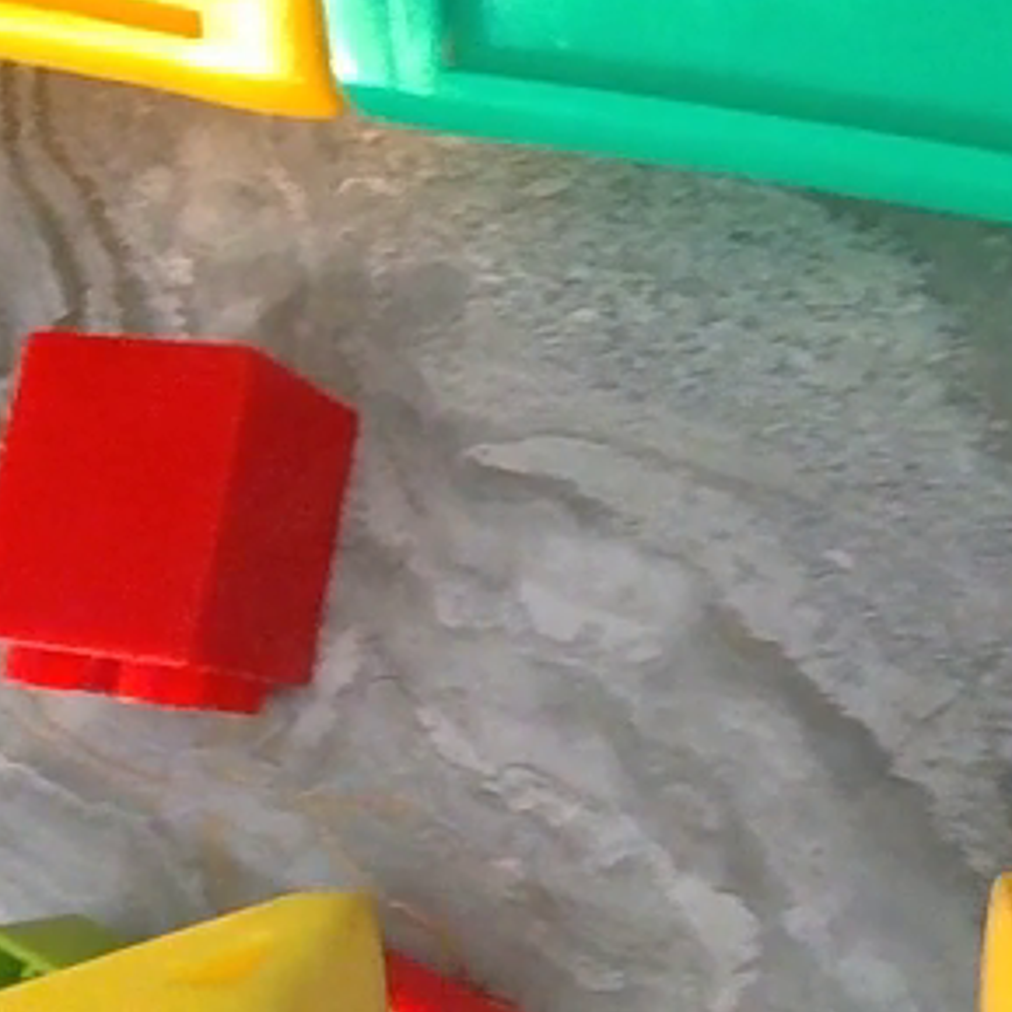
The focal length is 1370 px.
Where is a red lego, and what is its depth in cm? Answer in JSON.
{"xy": [155, 551], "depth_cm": 15.8}
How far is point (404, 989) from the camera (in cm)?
15.8
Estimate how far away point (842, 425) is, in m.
0.178
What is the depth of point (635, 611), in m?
0.178
